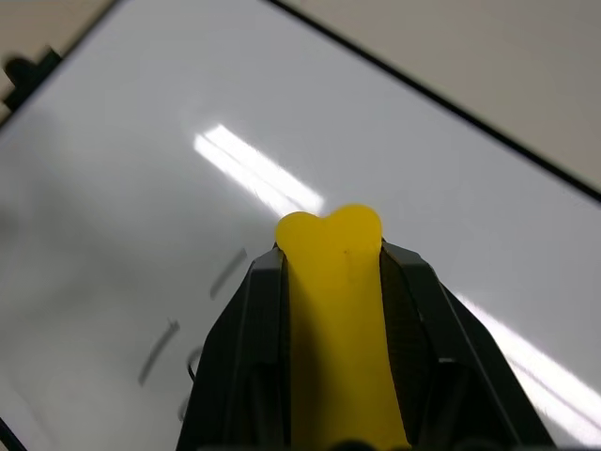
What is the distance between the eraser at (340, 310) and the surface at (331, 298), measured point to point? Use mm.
approximately 3 mm
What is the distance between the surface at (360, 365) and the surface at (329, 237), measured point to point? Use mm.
approximately 32 mm
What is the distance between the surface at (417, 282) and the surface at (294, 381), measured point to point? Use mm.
approximately 38 mm
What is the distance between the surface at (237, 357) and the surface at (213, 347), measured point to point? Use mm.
approximately 5 mm
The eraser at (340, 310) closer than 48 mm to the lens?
no
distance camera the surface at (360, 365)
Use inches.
approximately 3.3 in
